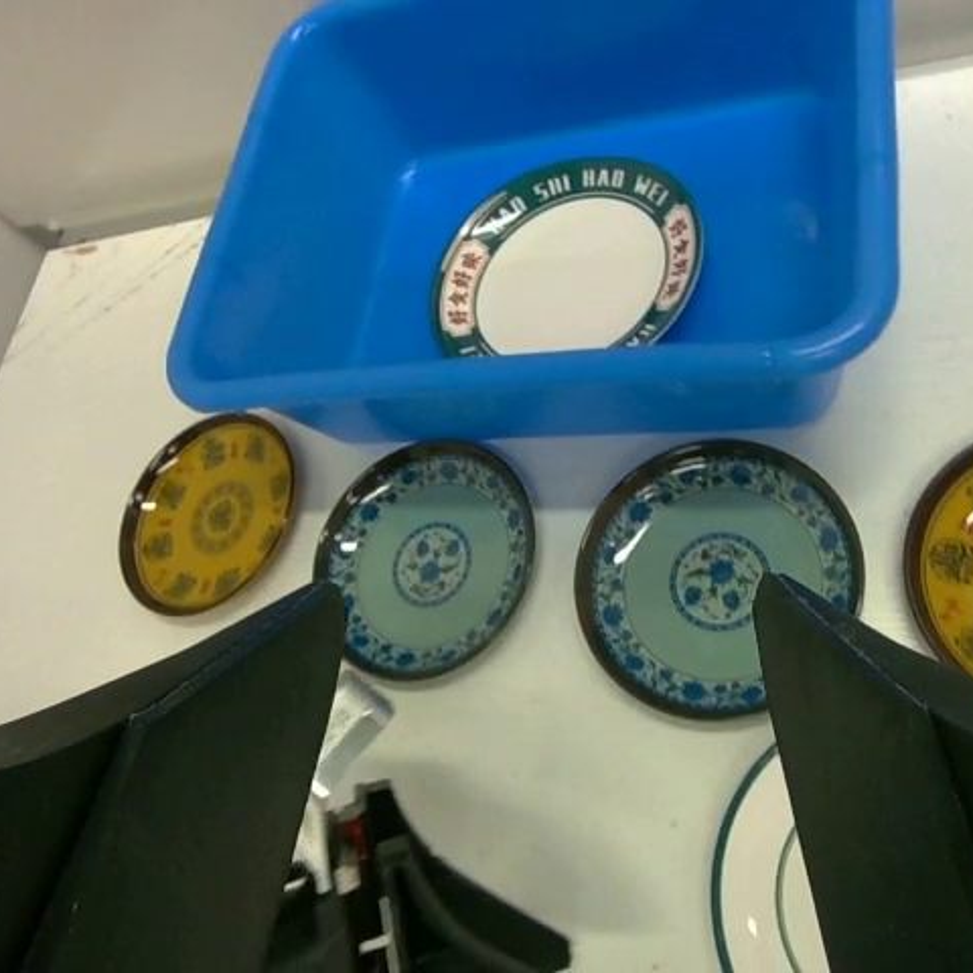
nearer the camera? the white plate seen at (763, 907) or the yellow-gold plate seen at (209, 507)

the white plate

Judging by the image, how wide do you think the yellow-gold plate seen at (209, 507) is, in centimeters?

15.0 centimeters or so.

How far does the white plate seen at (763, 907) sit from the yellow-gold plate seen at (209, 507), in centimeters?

About 44.2 centimeters, straight-line.

